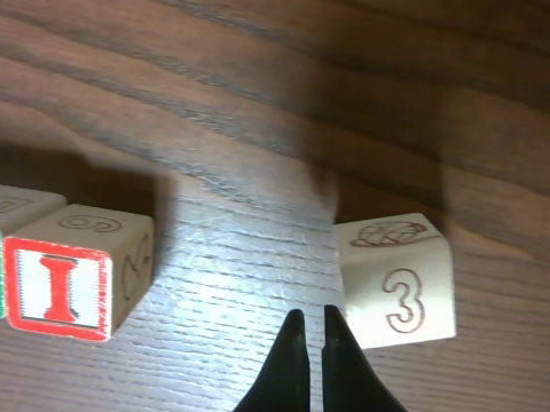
distance camera to pixel (527, 89) (millimeters):
110
Euclidean pixel (440, 351)–pixel (174, 95) (millimeters):
134
pixel (416, 287) observed depth (millimeters):
97
pixel (174, 95) camera depth (millimeters):
120
